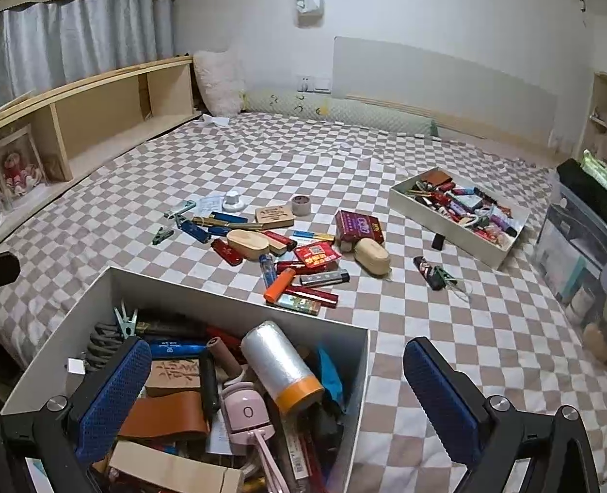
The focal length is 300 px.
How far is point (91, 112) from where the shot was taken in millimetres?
881

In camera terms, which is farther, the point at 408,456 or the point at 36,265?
the point at 36,265

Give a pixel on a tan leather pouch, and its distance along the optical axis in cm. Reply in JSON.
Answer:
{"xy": [165, 417], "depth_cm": 21.7}

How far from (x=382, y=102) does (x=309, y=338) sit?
52.07 inches

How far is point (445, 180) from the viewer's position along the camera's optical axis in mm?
768

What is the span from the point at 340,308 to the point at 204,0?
1.654m

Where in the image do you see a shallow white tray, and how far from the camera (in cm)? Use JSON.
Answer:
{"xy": [441, 221], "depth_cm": 59.7}

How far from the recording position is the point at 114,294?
31.9 centimetres

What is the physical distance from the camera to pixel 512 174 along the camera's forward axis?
3.049 ft

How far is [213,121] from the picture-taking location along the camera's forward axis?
3.756 ft

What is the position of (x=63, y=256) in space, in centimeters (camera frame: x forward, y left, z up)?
(45.4, 47.4, -1.7)

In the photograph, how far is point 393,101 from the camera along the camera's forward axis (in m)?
1.271

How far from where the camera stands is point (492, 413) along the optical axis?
0.062m

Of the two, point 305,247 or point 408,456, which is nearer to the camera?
point 408,456

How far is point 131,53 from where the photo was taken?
101.9 centimetres

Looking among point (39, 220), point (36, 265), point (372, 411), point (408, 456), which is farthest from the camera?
point (39, 220)

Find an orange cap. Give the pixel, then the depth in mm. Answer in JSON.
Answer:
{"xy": [301, 396], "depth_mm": 217}

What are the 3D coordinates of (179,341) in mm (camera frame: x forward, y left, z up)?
(297, 135, -104)

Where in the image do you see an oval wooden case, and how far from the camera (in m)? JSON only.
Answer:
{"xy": [248, 240], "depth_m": 0.531}

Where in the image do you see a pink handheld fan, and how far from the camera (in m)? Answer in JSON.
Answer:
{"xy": [249, 420], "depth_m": 0.221}

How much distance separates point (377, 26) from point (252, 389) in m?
1.455

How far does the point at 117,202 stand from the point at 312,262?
1.686 feet

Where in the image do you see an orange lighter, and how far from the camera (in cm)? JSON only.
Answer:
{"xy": [279, 284], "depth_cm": 45.0}
